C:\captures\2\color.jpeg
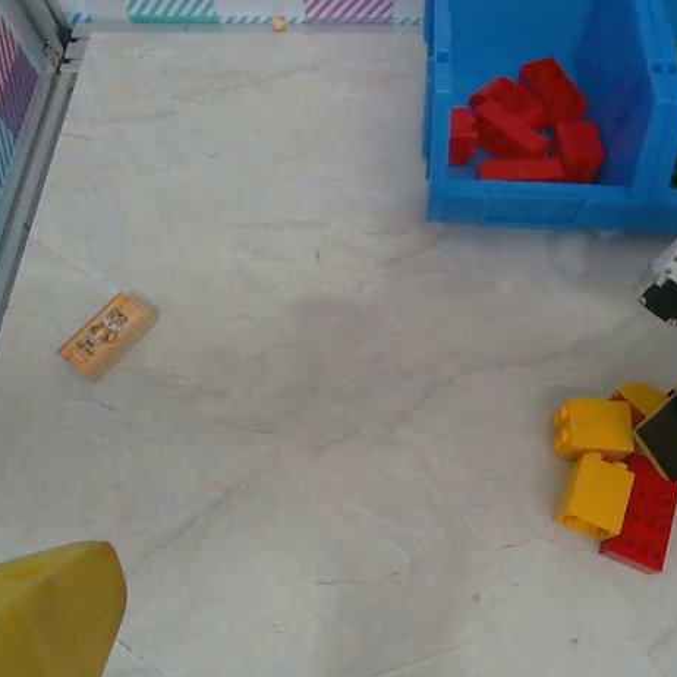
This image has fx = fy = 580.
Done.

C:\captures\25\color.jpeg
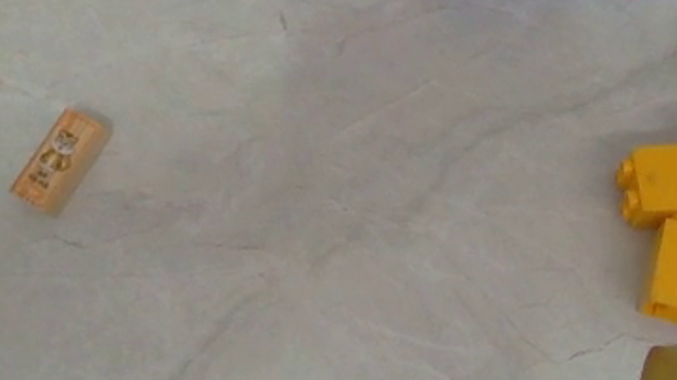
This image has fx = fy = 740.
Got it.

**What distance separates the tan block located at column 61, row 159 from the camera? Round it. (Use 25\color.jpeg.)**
The tan block located at column 61, row 159 sits about 0.43m away.

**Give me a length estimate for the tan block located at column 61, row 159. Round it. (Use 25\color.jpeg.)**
around 0.06m

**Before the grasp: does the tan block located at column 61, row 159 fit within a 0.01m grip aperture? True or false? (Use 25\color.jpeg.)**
False

